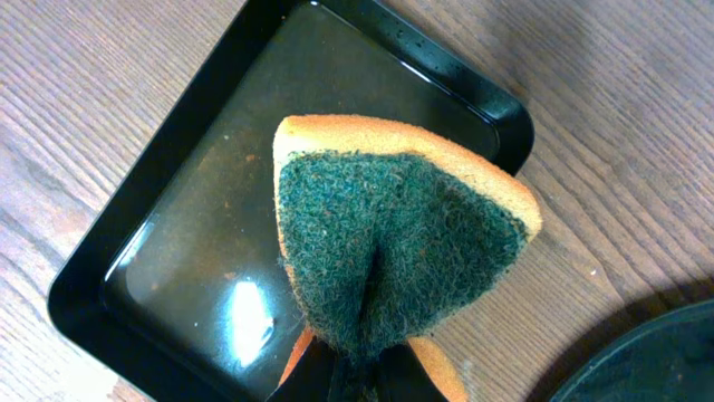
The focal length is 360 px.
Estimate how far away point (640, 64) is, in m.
0.249
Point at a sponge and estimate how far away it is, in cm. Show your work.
Pixel: (407, 219)
Edges: (405, 124), (411, 336)
Size in the image = √((411 - 405)² + (336 - 124)²) = 212 px
Actual size ≈ 4.3 cm
Depth = focal length · actual size / size in the image = 360 · 4.3 / 212 = 7.3 cm
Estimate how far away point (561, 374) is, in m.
0.252
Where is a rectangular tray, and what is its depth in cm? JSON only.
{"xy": [170, 277], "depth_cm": 25.5}
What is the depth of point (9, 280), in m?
0.261
